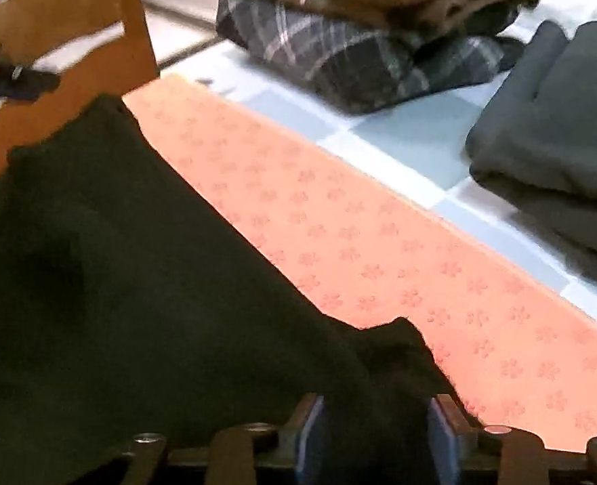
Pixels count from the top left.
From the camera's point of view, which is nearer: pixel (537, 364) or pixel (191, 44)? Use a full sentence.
Between pixel (191, 44) and pixel (537, 364), the nearer to the camera turns out to be pixel (537, 364).
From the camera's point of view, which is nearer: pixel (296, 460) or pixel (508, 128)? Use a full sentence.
Between pixel (508, 128) and pixel (296, 460), the nearer to the camera turns out to be pixel (296, 460).
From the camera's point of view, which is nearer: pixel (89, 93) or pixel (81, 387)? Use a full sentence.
Between pixel (81, 387) and pixel (89, 93), the nearer to the camera turns out to be pixel (81, 387).
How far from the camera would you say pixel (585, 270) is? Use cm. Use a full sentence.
Along the camera's viewing axis, pixel (585, 270) is 24.9 cm out.
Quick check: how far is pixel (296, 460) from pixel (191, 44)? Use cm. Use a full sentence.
The straight-line distance between pixel (296, 460) and pixel (191, 44) is 258.6 cm.
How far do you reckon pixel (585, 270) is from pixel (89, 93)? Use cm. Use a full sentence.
distance from pixel (585, 270) to pixel (89, 93) is roughly 56.2 cm
